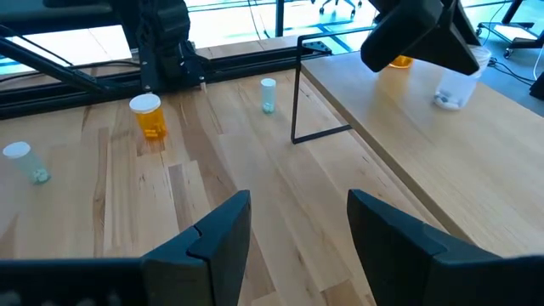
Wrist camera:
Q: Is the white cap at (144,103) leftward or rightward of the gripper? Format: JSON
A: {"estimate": "left"}
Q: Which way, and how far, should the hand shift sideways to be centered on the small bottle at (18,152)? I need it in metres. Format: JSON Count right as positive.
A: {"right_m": -0.351}
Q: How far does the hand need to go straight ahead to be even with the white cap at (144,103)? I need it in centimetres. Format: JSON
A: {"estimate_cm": 33.3}
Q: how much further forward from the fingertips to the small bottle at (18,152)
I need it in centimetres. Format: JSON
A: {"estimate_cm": 23.7}
